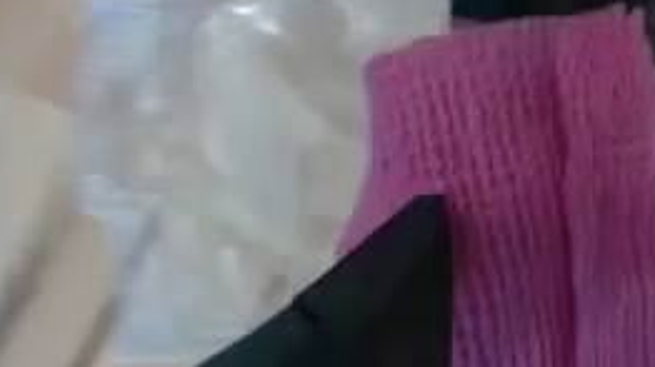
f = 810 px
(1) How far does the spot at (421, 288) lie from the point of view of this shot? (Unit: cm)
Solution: About 8.0cm.
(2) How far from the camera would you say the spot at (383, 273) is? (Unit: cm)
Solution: About 8.0cm.
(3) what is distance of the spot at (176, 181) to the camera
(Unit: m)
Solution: About 0.306m.
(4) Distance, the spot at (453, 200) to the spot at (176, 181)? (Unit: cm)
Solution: About 21.7cm.
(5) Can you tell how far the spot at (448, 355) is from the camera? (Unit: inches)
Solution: About 3.9in.
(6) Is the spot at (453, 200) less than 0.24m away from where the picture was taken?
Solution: Yes.
